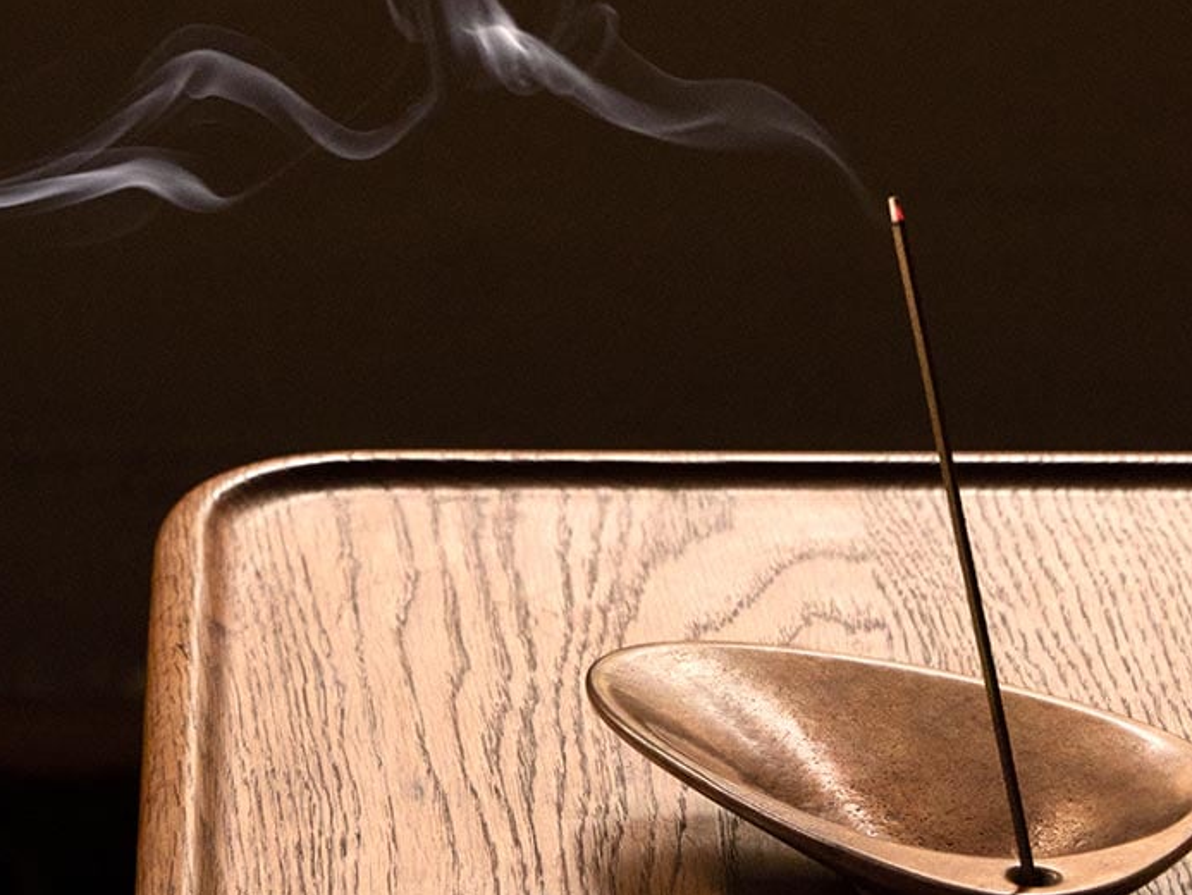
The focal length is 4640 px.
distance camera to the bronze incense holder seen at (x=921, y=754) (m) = 0.94
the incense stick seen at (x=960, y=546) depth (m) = 0.94
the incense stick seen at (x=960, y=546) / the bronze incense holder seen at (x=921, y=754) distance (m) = 0.04
